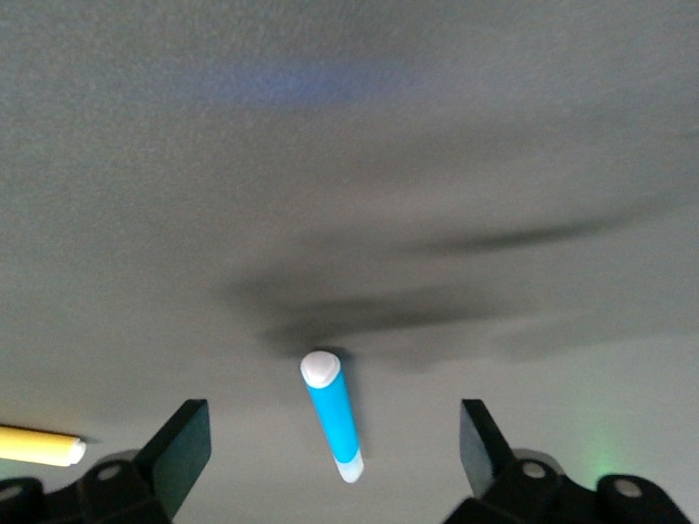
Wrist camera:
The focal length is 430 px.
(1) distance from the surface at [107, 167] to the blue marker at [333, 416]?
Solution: 12.7 cm
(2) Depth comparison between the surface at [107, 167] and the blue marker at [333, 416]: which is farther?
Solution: the blue marker at [333, 416]
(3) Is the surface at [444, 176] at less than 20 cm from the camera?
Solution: yep
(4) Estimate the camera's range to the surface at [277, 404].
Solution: 20.9 cm
